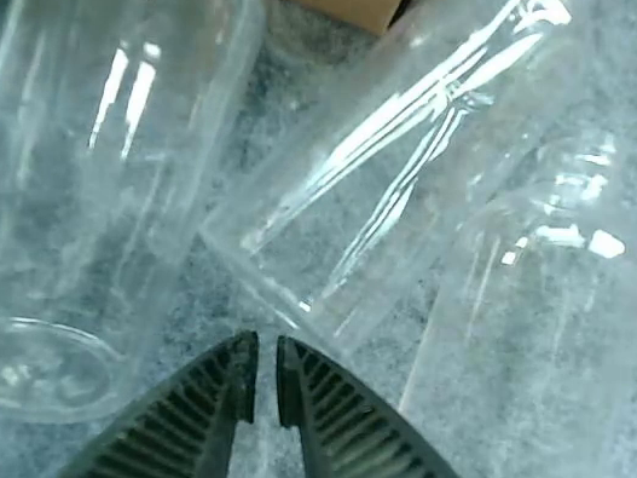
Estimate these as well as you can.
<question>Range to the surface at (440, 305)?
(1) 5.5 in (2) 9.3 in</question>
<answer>1</answer>
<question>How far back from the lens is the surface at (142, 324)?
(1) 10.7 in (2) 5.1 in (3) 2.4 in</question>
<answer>2</answer>
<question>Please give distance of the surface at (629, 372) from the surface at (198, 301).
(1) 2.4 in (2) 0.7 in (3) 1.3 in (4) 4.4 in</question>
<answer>4</answer>
